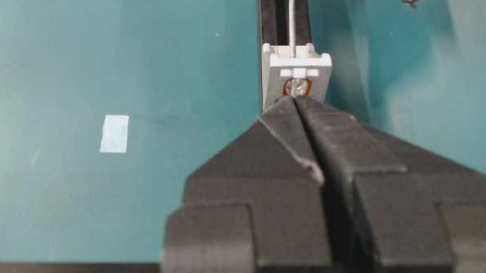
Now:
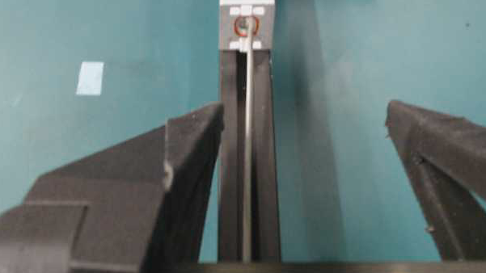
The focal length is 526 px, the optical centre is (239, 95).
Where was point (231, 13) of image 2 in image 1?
[282, 75]
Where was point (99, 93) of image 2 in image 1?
[124, 150]
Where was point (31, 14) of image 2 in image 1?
[51, 60]
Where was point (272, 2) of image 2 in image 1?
[328, 65]
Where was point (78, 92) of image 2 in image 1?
[102, 149]
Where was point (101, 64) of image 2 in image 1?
[126, 117]
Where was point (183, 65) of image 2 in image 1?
[217, 119]
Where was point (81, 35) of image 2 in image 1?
[105, 84]
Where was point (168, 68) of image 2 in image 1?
[200, 122]
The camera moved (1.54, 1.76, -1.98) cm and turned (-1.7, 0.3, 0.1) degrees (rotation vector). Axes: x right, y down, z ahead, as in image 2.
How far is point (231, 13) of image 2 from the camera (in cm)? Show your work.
Match in image 1: (282, 75)
Lens distortion: small
Corrected for the turn = (282, 75) rotated by (1.7, -0.3, -0.1) degrees = (279, 59)
Disparity in x = 279 - 231 = 48 px
Pixels from centre = 279 - 239 = 40 px
Depth = (focal length · move right - pixels from centre · move ahead) / disparity = (526 · 1.54 - 40 · (-1.98)) / 48 = (810.04 - (-79.2)) / 48 = 889.24 / 48 = 18.5 cm
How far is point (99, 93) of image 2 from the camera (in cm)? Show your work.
Match in image 1: (124, 150)
Lens distortion: small
Corrected for the turn = (124, 150) rotated by (1.7, -0.3, -0.1) degrees = (122, 135)
Disparity in y = 135 - 93 = 42 px
Pixels from centre = 135 - 95 = 40 px
Depth = (focal length · move down - pixels from centre · move ahead) / disparity = (526 · 1.76 - 40 · (-1.98)) / 42 = (925.76 - (-79.2)) / 42 = 1004.96 / 42 = 23.9 cm
